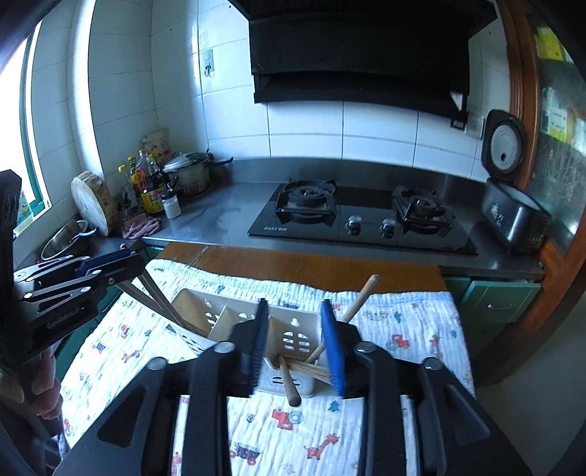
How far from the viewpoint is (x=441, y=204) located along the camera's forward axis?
0.682 metres

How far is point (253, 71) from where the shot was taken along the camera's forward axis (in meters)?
0.675

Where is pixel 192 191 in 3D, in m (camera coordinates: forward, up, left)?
(0.941, 0.266, 0.458)

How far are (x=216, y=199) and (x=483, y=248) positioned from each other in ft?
3.471

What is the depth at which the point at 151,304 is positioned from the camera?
0.212 meters

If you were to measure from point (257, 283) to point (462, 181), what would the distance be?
1.001 meters

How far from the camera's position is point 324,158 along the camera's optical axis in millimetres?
919

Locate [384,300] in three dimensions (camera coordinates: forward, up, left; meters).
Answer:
(0.423, -0.104, -0.187)

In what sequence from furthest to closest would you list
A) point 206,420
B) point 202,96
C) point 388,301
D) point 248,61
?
point 202,96
point 248,61
point 388,301
point 206,420

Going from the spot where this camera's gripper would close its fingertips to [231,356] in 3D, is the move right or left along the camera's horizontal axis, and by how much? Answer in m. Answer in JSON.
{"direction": "left", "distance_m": 0.025}

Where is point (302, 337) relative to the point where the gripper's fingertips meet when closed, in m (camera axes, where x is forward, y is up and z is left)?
(0.141, -0.074, -0.012)

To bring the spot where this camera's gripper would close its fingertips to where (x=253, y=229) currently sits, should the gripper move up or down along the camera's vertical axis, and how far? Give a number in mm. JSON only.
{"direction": "up", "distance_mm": 98}

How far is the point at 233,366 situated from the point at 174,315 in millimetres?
202

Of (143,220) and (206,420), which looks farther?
(143,220)

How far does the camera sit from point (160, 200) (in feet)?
2.625

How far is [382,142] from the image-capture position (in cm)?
83.6

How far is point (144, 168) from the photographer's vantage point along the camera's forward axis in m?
0.749

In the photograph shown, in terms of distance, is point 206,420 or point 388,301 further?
point 388,301

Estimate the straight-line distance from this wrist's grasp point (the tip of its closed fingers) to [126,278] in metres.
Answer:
0.132

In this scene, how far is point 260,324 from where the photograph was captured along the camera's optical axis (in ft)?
0.343

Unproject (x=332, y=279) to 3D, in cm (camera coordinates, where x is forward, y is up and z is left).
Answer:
(49.4, -6.6, -8.9)

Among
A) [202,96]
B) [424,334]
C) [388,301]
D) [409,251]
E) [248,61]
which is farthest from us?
[202,96]

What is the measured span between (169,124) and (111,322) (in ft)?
3.431

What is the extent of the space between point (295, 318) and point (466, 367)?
33.6 centimetres

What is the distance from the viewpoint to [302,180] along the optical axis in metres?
0.869

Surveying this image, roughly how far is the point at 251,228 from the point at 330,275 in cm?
31.6

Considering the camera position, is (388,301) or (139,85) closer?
(388,301)
